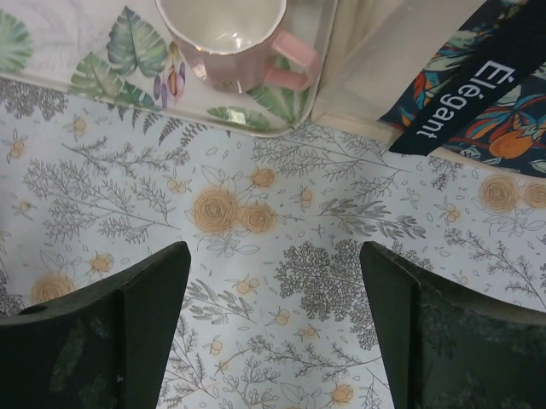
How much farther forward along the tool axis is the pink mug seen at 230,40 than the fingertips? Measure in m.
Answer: 0.241 m.
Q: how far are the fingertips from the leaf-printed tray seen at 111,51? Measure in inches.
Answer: 11.1 in.
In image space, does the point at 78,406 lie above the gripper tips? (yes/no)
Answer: No.
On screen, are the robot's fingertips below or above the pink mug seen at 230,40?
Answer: Below.
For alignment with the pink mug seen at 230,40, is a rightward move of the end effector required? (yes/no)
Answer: No.
